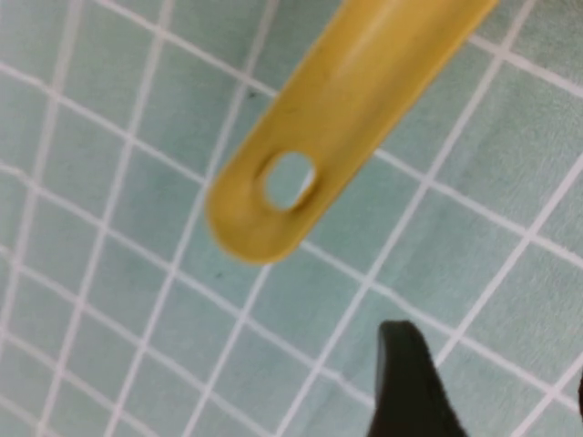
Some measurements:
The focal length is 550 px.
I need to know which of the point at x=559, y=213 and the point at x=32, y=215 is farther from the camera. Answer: point at x=32, y=215
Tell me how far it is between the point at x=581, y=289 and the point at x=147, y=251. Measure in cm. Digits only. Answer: 19.9
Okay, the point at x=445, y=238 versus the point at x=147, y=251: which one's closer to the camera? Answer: point at x=445, y=238
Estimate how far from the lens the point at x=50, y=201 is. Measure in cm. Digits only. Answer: 29.6
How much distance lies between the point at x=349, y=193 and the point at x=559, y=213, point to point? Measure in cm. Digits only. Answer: 8.3
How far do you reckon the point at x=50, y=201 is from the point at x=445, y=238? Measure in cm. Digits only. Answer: 20.4
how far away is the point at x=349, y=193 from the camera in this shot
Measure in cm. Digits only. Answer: 24.2
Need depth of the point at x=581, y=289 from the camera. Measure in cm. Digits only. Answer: 21.8
